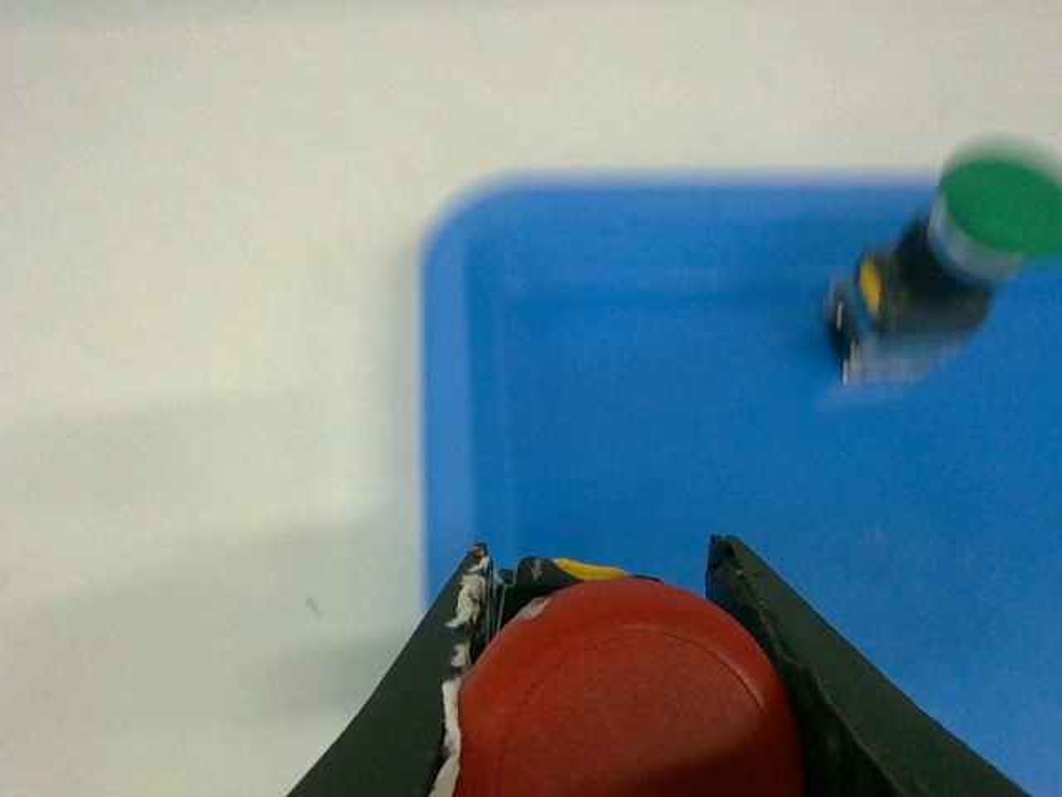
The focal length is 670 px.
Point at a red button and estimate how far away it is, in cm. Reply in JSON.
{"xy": [633, 689], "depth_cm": 6.8}
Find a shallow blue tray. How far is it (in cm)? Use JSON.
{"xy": [636, 397], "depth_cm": 21.7}
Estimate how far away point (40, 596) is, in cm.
18.1
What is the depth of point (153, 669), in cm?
17.6
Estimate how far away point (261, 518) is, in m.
0.194
